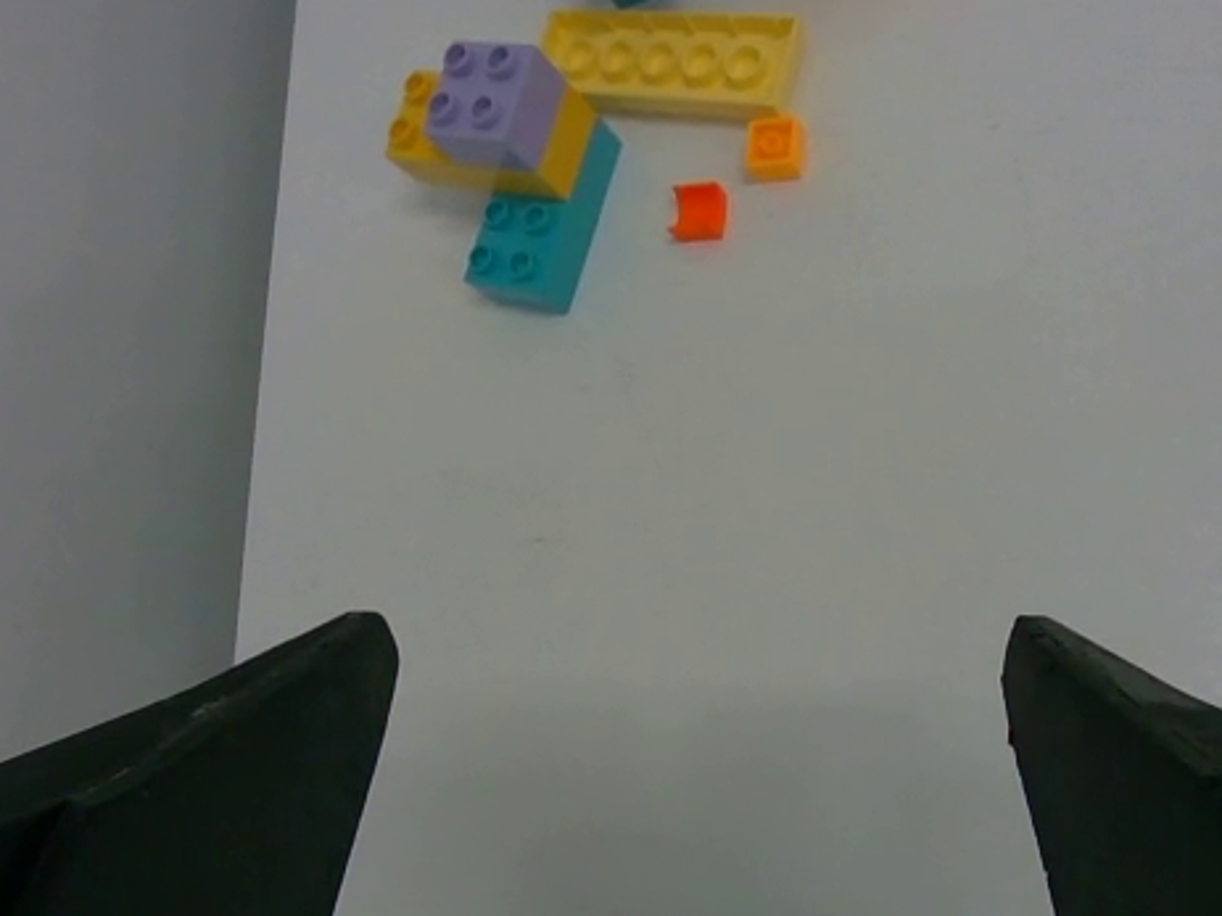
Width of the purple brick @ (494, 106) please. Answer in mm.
roughly 36 mm
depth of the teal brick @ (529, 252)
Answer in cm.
roughly 33.1 cm
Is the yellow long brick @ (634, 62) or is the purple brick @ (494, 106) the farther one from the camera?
the yellow long brick
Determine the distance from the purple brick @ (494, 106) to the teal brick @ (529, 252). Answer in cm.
roughly 4.8 cm
